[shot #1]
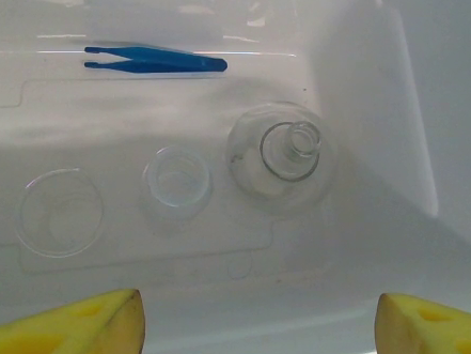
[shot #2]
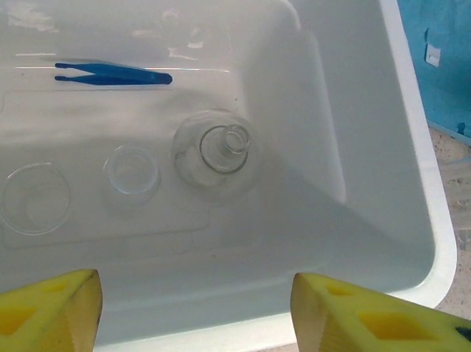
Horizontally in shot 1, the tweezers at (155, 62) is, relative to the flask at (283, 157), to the left.
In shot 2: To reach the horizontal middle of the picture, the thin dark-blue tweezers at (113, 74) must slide right.
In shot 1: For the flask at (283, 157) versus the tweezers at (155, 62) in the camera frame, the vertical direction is down.
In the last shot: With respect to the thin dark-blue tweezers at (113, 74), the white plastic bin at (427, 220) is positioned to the right in the frame.
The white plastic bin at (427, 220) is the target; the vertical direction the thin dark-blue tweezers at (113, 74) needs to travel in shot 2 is down.
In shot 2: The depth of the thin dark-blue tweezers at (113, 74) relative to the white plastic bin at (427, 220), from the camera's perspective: farther.
